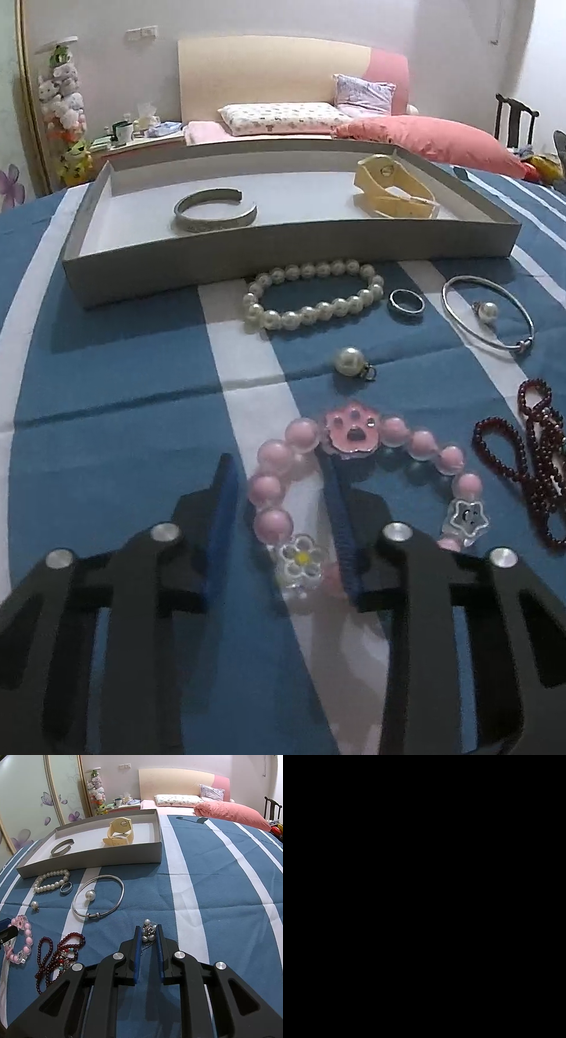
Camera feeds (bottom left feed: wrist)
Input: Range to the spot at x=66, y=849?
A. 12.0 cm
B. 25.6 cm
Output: B
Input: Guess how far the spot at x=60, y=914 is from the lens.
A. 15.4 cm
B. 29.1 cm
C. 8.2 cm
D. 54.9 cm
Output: A
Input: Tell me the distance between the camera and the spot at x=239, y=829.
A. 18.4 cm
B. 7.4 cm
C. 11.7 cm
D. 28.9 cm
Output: D
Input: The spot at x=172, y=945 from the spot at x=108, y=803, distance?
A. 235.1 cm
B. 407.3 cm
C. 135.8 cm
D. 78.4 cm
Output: A
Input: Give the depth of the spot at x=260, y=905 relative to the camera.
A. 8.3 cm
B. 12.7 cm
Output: B
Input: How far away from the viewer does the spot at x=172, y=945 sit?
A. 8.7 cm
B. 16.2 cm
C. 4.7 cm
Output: A
